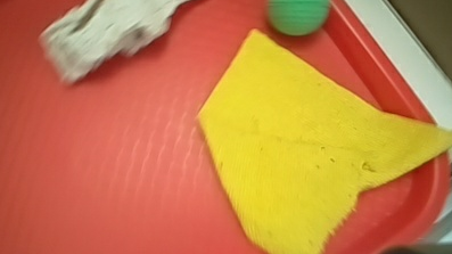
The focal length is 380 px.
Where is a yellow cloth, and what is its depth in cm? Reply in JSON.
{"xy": [305, 145], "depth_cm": 24.9}
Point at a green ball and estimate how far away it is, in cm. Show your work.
Pixel: (297, 2)
Edges: (268, 3), (330, 3)
Apparent size = 330 − 268 = 62 px
Physical size ≈ 4.2 cm
Depth = focal length × physical size ÷ apparent size = 380 × 4.2 ÷ 62 = 25.7 cm
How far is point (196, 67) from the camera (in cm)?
26.1
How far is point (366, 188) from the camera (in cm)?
24.2
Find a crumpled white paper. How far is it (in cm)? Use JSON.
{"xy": [115, 22], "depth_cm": 25.1}
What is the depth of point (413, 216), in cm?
22.9
